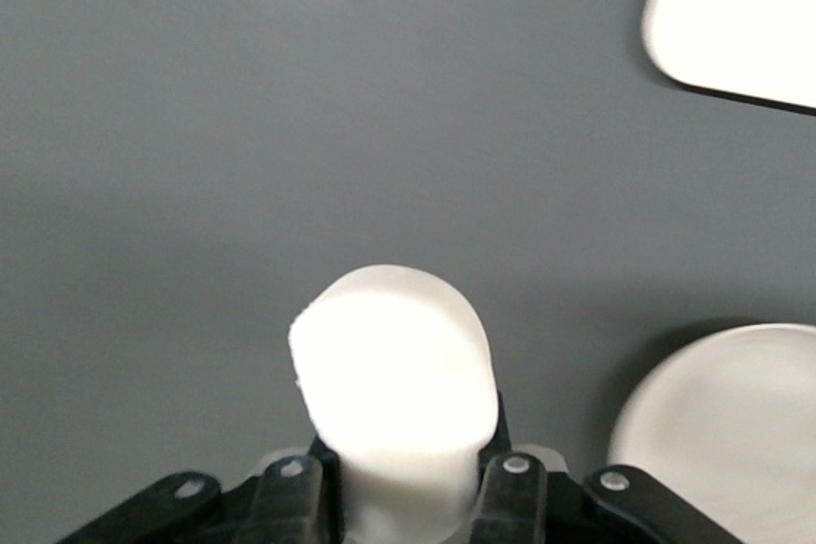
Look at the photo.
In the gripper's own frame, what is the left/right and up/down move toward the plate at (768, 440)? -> 0.232 m to the right, 0.106 m down.
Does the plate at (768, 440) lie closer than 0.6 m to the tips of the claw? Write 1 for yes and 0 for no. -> 1
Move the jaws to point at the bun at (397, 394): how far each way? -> 0.002 m to the left, 0.032 m up.
